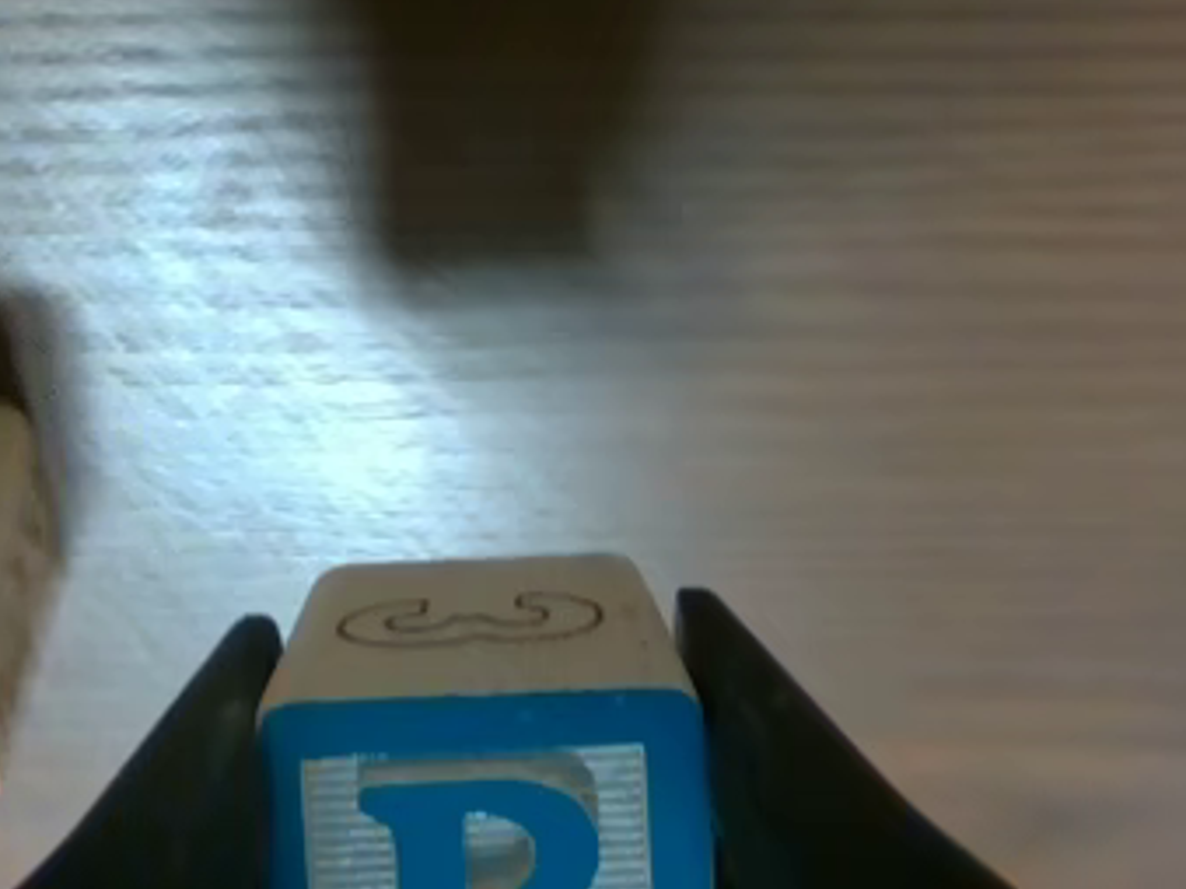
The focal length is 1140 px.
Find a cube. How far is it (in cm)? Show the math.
Location: (484, 729)
Endpoints: (264, 738), (701, 738)
Size in the image = 701 - 264 = 437 px
Real size ≈ 2.8 cm
Distance from the camera = focal length × real size / size in the image = 1140 × 2.8 / 437 = 7.3 cm
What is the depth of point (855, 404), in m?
0.14
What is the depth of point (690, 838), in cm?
7.4
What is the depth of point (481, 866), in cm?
7.3
